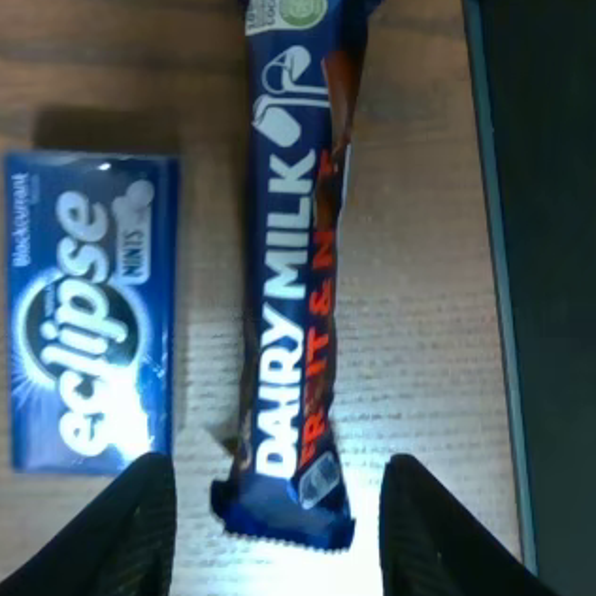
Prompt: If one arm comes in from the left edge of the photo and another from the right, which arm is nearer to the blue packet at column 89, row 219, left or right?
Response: Left

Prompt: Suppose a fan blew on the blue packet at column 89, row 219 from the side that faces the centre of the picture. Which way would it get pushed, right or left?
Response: Left

